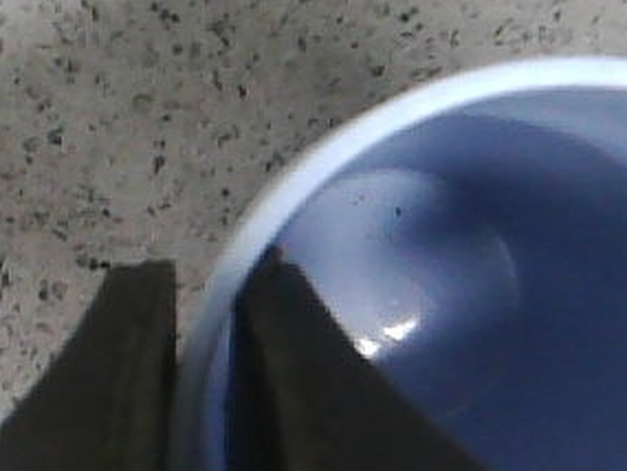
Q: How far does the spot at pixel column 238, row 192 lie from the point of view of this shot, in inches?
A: 8.3 in
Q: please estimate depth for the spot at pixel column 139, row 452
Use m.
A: 0.090 m
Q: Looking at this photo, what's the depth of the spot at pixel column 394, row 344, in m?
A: 0.197 m
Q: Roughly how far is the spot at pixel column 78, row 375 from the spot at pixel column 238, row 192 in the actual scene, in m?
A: 0.117 m
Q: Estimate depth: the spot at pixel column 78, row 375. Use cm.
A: 9.4 cm
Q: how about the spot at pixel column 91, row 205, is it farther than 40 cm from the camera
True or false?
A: False
